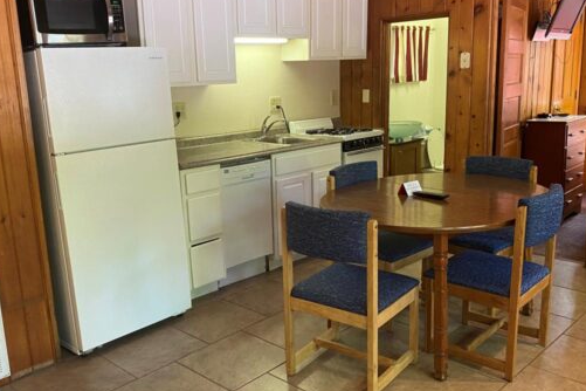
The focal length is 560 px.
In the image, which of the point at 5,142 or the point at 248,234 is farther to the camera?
the point at 248,234

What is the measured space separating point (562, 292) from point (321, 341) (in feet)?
5.66

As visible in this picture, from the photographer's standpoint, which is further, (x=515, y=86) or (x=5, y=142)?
(x=515, y=86)

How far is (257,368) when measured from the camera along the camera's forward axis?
2.78 metres

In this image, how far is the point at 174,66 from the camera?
3.49 metres

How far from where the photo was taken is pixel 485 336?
2875 mm

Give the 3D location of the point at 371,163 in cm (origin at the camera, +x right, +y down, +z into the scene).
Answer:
(48, -20, 339)

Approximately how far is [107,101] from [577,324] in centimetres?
279

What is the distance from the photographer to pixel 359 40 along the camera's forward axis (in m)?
4.75

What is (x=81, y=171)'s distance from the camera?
2758 millimetres

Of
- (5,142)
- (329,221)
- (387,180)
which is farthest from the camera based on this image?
(387,180)

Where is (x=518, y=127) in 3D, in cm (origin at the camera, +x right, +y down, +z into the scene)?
(204, -62, 499)

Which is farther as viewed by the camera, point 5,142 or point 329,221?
point 5,142

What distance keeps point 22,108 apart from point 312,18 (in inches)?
93.4

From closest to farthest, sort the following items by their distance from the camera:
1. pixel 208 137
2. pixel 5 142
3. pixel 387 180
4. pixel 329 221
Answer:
1. pixel 329 221
2. pixel 5 142
3. pixel 387 180
4. pixel 208 137

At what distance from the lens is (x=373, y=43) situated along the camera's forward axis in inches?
192

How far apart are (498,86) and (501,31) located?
0.43 metres

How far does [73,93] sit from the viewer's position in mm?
2696

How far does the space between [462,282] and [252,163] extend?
1680mm

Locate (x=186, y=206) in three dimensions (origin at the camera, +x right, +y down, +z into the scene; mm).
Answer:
(-633, 66, 3364)

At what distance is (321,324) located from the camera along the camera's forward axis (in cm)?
320

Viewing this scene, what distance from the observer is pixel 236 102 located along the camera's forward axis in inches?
171

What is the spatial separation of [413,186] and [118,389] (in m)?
1.75
